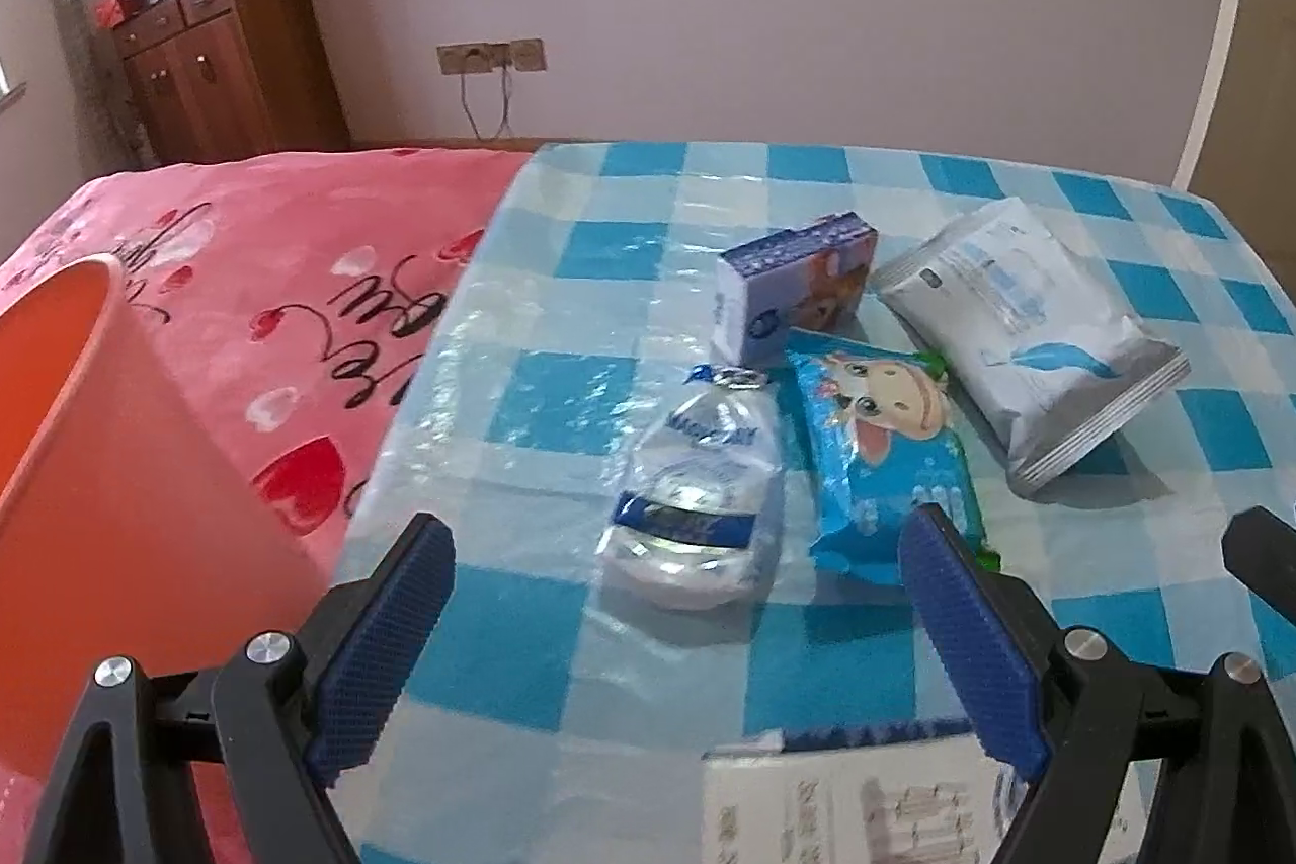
<question>If the white printed carton at (873, 834) is the target, which direction of camera turn would correct the aim, right or left?
(A) left
(B) right</question>
<answer>B</answer>
<question>If this photo were flipped horizontally, which side would the blue wipes pack be on, left or right?
(A) left
(B) right</question>
<answer>A</answer>
<question>Were the photo reflected across its vertical midline, where would the blue wipes pack end up, right or left?
(A) left
(B) right</question>
<answer>A</answer>
<question>Would cropping away the left half of this picture keep the part of the white printed carton at (873, 834) in view?
(A) yes
(B) no</question>
<answer>A</answer>
<question>To centre the white pouch in a zoomed-in view, which direction should the image itself be dragged, left or right?
(A) right
(B) left</question>
<answer>B</answer>
<question>Should someone behind the camera, looking the same way, grab the white pouch with their left or right hand if they want to reach across their body?
(A) right
(B) left</question>
<answer>B</answer>
